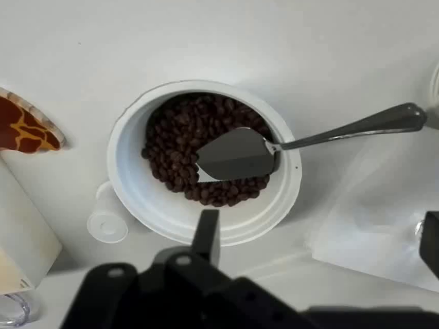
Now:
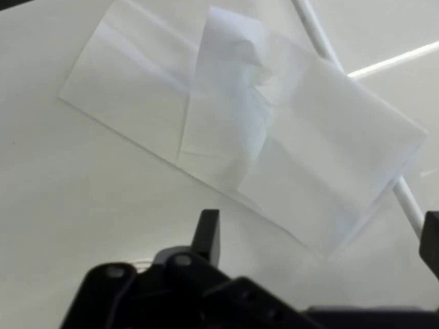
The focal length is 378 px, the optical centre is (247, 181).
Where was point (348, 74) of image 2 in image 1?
out of view
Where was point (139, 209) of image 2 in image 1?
out of view
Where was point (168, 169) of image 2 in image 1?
out of view
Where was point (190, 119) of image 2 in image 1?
out of view
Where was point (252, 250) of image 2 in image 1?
out of view
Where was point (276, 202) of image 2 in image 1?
out of view
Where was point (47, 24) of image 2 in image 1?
out of view
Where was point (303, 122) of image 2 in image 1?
out of view
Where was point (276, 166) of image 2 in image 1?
out of view
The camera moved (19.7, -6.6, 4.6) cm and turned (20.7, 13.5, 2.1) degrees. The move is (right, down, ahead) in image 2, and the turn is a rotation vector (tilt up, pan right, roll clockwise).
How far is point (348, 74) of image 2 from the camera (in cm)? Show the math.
Same point in image 1: out of view, so can't triangulate
Estimated depth ≈ 29.3 cm
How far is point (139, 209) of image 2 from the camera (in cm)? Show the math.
Same point in image 1: out of view, so can't triangulate
Estimated depth ≈ 28.5 cm
